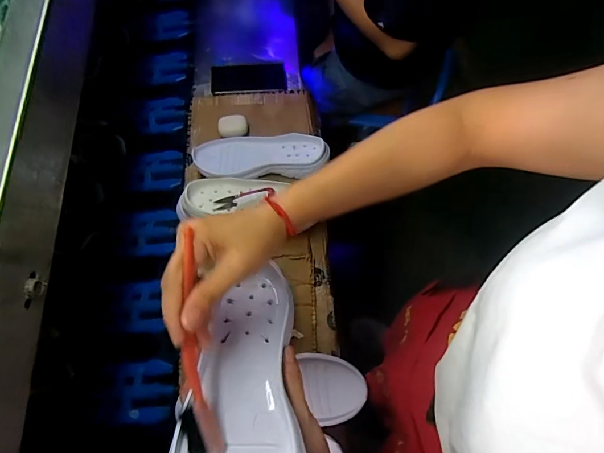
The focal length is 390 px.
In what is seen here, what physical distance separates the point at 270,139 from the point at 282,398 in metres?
0.530

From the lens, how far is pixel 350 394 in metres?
0.554

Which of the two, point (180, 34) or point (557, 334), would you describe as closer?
point (557, 334)

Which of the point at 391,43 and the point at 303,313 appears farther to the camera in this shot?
the point at 391,43

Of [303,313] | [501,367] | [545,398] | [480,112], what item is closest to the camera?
[545,398]

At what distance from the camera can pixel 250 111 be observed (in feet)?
2.612

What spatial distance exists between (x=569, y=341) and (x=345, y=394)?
15.63 inches

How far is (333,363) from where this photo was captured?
1.895 feet

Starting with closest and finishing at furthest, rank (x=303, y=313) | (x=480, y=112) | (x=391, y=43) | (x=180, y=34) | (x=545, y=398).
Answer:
(x=545, y=398)
(x=480, y=112)
(x=303, y=313)
(x=391, y=43)
(x=180, y=34)

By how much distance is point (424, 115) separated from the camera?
35.4 cm

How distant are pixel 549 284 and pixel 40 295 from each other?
1.279 ft

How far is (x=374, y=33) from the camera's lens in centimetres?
72.0

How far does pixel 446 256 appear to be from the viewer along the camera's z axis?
3.373 ft

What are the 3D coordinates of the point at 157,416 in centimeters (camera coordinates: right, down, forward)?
(-23.0, 30.3, 61.5)

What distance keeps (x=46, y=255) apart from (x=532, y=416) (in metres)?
0.395

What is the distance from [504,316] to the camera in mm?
250

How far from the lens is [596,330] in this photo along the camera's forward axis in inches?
8.03

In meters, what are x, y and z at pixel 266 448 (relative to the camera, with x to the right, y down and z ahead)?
(-0.027, 0.169, 0.293)

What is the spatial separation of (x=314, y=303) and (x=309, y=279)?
4.1 centimetres

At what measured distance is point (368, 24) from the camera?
71.7 cm

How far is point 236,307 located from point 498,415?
0.787ft

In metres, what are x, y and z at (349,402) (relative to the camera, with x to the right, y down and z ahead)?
(0.068, 0.251, 0.551)

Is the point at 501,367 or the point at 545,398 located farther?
the point at 501,367
